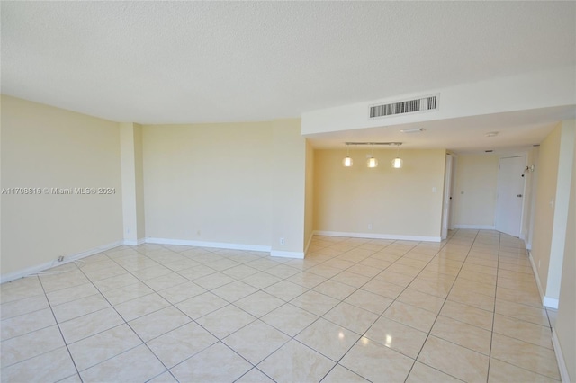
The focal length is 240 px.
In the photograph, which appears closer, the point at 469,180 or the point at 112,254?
the point at 112,254

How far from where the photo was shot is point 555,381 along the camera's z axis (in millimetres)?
1798

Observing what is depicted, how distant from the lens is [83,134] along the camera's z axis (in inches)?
168

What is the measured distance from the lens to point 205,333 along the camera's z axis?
2.32 m

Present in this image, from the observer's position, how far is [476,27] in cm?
165

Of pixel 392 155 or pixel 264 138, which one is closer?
pixel 264 138

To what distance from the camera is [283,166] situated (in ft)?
14.3

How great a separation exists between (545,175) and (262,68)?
421 centimetres

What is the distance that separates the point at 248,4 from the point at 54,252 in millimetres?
4713

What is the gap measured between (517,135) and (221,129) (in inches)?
193

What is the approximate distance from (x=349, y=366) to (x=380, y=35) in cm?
253

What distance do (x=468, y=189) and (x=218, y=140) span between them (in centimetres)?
727

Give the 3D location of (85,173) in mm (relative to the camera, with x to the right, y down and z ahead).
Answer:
(-3589, -310, 4312)

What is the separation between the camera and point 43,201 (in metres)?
3.71

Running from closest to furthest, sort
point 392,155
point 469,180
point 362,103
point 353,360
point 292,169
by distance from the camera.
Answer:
point 353,360 < point 362,103 < point 292,169 < point 392,155 < point 469,180

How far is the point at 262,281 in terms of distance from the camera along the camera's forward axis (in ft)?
11.4

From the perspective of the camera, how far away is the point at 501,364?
6.46ft

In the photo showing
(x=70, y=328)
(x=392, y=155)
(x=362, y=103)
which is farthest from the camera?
(x=392, y=155)

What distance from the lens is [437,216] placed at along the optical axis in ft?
19.0

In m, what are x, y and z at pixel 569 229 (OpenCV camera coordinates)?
(2.46, 0.33, 2.13)

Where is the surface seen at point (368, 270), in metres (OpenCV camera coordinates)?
(1.31, 1.28, 3.98)

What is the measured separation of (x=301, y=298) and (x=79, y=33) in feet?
10.7

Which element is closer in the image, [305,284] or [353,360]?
[353,360]
